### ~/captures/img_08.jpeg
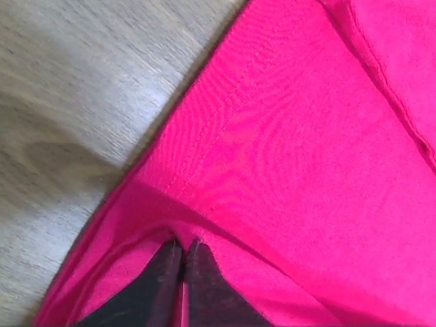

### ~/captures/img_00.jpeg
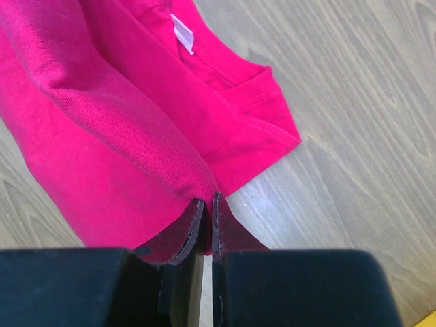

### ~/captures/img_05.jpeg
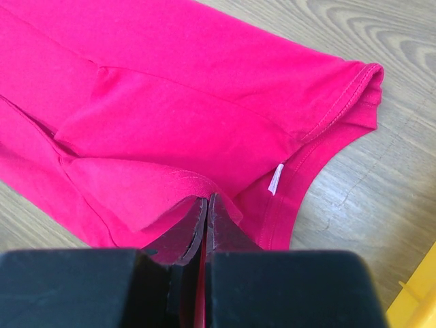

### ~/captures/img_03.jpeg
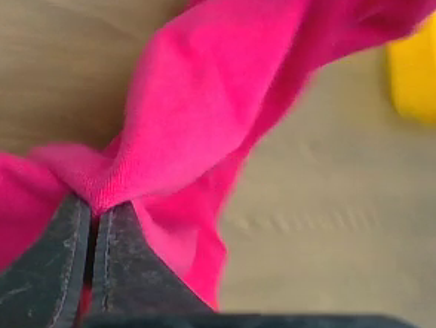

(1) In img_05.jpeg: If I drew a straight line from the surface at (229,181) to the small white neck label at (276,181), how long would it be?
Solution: about 42 mm
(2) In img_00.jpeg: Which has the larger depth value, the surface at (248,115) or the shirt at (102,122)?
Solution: the surface at (248,115)
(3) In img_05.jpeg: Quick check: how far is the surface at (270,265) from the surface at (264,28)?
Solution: about 257 mm
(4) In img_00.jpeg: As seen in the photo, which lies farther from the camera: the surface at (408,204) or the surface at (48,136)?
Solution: the surface at (408,204)
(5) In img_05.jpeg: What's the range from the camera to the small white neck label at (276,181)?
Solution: about 229 mm
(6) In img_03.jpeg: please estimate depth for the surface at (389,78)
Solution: about 667 mm
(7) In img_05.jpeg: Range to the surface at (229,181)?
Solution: about 244 mm
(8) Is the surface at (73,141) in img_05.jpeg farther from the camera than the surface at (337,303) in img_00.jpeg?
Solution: yes
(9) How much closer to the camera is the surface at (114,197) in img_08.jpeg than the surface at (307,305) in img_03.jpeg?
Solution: 368 mm
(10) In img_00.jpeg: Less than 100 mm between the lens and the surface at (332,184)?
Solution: no
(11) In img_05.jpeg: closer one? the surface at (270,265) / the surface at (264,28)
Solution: the surface at (270,265)
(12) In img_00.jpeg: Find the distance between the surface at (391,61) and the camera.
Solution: about 275 mm
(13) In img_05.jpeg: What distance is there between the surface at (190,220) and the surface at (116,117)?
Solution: about 205 mm
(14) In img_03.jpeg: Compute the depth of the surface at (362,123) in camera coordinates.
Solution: about 616 mm
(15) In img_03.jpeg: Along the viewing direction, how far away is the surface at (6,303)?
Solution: about 78 mm
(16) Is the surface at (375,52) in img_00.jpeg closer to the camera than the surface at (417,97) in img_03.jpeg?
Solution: yes
